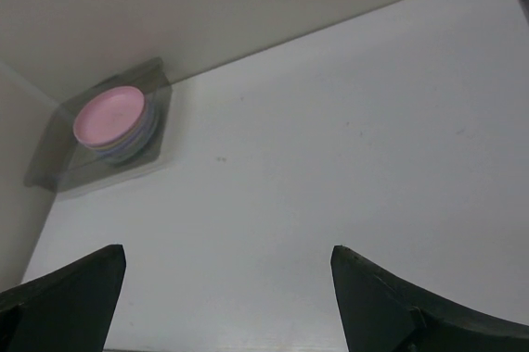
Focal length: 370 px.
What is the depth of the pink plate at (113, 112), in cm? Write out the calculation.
Real span ≈ 20.0 cm
Edge pixels: (78, 140), (140, 90)
Span in pixels = √((140 − 78)² + (140 − 90)²) = 80 px
Depth = focal length × real span / span in pixels = 370 × 20.0 / 80 = 92.5 cm
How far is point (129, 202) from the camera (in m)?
0.837
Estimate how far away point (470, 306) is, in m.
0.433
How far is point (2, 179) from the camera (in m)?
0.946
